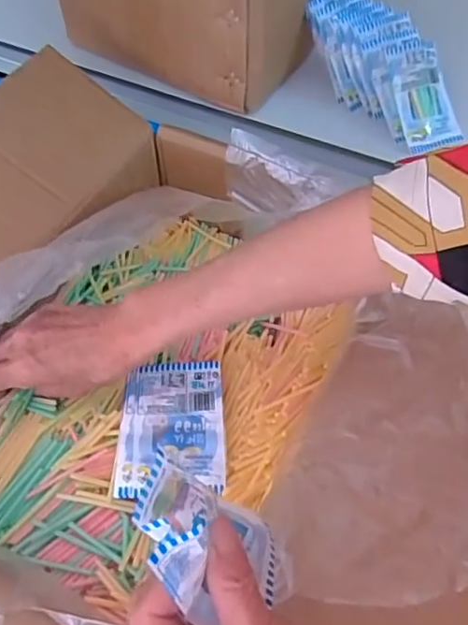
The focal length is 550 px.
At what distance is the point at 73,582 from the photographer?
1.197ft

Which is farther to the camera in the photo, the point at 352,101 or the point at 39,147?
the point at 352,101

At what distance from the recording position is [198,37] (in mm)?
518

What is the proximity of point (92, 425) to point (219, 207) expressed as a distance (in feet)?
0.707

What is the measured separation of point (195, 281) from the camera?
1.214ft

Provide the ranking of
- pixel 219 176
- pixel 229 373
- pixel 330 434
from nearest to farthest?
1. pixel 330 434
2. pixel 229 373
3. pixel 219 176

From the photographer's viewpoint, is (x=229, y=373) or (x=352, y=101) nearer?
(x=229, y=373)

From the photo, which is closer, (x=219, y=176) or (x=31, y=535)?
(x=31, y=535)

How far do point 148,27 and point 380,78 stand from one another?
241 millimetres

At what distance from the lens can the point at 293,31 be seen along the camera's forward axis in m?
0.577

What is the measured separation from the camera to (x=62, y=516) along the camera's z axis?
1.278 feet

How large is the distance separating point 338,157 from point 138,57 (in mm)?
243

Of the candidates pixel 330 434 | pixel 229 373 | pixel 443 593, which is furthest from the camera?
pixel 229 373

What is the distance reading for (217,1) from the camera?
47.7 cm

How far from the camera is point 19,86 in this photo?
0.489m

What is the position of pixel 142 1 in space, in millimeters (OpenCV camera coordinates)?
(-88, -300, 517)

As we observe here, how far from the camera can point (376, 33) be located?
552 millimetres

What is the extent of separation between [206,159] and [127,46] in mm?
162

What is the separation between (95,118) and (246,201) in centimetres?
16.7

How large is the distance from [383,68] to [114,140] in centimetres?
28.1

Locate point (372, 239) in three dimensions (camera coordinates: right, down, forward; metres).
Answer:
(0.081, -0.043, 0.320)

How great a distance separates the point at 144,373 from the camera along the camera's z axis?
1.437ft

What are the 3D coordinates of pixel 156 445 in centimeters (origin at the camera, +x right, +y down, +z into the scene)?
(-5.7, 9.8, 40.6)
